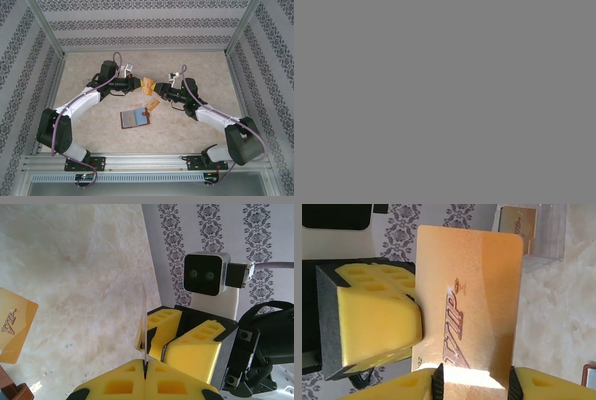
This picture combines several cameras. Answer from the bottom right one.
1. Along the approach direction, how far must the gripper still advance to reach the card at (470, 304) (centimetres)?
Approx. 1.8 cm.
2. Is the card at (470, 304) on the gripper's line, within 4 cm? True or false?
True.
